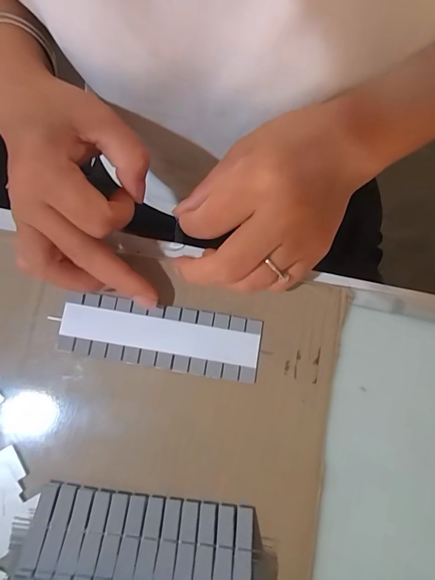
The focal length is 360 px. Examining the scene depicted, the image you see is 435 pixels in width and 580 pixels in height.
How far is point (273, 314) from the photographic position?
22.9cm

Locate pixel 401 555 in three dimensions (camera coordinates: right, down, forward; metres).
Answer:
(0.123, 0.177, 0.239)

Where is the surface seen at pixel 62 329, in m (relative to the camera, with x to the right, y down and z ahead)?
(-0.099, 0.025, 0.227)

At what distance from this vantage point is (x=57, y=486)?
0.21 m

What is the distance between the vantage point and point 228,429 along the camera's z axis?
0.733 ft

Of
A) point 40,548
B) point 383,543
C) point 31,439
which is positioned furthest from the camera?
point 383,543

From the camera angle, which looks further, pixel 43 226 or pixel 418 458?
pixel 418 458

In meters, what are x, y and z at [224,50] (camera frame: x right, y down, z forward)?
(0.004, -0.131, 0.195)

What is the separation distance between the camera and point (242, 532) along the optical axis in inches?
8.07

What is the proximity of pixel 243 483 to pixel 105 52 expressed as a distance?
0.896 feet

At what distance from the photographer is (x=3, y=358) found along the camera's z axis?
23.0 cm

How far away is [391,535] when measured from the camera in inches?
9.66

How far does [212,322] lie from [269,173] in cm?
9.8

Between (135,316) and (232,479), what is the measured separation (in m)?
0.12

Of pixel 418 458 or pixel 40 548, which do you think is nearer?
pixel 40 548

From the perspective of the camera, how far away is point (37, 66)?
0.710 ft

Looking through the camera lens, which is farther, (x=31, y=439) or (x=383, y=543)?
(x=383, y=543)

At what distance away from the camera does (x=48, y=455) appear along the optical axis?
0.22 meters

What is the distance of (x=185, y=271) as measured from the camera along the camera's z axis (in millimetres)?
205

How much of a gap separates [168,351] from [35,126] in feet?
0.47

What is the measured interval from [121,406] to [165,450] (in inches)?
1.52

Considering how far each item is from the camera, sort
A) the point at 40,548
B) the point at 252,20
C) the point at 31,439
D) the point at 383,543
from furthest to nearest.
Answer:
the point at 383,543
the point at 31,439
the point at 40,548
the point at 252,20
